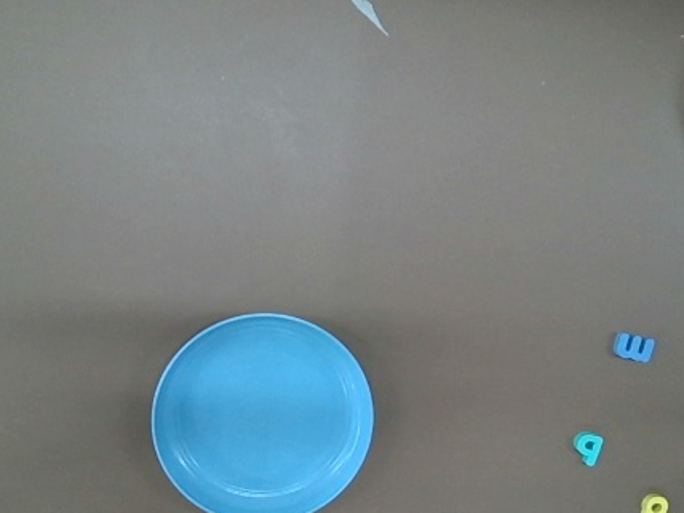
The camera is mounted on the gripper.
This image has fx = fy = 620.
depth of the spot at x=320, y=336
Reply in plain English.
From the viewpoint of this photo, the spot at x=320, y=336 is 54.6 cm away.
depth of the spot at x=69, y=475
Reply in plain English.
From the viewpoint of this photo, the spot at x=69, y=475 is 54.0 cm away.
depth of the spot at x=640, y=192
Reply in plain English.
From the viewpoint of this photo, the spot at x=640, y=192 is 60.6 cm away.
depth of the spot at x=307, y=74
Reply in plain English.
From the viewpoint of this photo, the spot at x=307, y=74 is 54.7 cm away.
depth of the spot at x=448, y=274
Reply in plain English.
From the viewpoint of this photo, the spot at x=448, y=274 is 58.3 cm away.
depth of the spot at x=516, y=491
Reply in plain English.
From the viewpoint of this photo, the spot at x=516, y=491 is 61.3 cm away.
